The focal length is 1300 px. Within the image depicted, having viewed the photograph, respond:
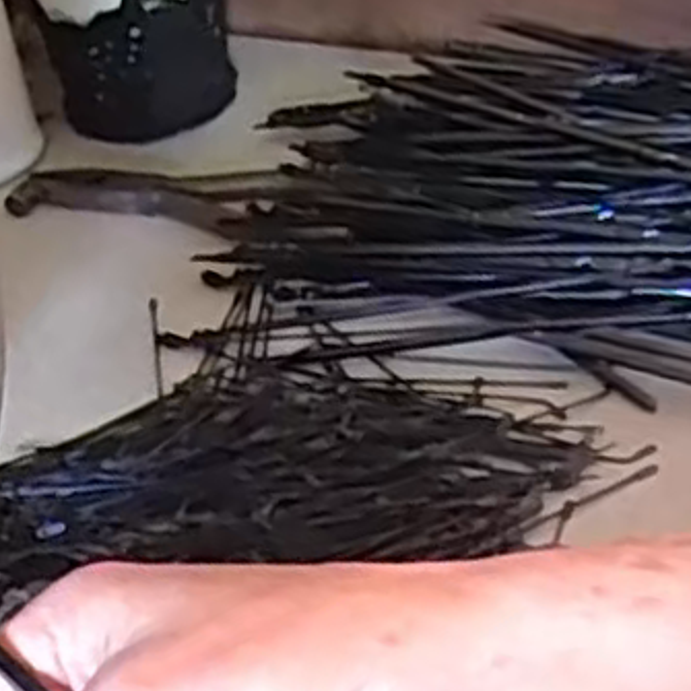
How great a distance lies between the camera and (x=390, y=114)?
556mm

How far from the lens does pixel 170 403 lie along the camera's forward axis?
1.498ft

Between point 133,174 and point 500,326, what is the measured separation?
19.9 cm

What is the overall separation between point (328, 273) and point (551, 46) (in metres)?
0.202

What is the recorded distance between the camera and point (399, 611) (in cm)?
25.5

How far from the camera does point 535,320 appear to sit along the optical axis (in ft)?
1.521

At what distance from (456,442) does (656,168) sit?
0.144 meters

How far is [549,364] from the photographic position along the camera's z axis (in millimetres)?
452

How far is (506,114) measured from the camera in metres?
0.540

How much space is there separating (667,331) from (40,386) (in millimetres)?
225

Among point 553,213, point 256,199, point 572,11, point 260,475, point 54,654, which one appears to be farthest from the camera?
point 572,11

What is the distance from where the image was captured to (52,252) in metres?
0.552

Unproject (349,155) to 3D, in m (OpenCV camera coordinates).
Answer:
(0.001, -0.079, 0.548)

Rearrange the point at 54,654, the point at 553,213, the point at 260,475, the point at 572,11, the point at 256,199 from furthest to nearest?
the point at 572,11, the point at 256,199, the point at 553,213, the point at 260,475, the point at 54,654

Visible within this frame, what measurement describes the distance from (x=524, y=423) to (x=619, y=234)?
0.285 ft

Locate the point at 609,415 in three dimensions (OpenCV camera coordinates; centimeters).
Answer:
(8.6, 2.3, 42.9)

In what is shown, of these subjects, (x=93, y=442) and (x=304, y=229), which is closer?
(x=93, y=442)

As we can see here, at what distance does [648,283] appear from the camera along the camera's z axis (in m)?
0.458

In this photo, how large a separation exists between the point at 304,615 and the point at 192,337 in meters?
0.250

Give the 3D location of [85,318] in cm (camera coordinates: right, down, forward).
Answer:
(-10.3, -1.0, 51.2)

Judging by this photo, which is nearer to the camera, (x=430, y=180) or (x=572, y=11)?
(x=430, y=180)

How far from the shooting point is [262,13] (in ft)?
2.282

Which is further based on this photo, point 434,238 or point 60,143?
point 60,143
